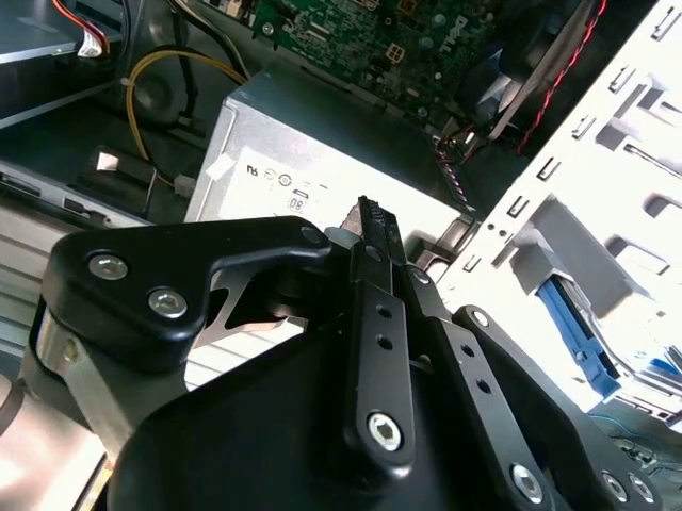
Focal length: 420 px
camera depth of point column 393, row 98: 32.5 cm
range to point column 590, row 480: 7.3 cm
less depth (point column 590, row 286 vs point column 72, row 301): point column 72, row 301
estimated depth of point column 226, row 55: 31.7 cm
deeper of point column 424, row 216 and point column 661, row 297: point column 661, row 297
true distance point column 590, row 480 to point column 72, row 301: 9.3 cm
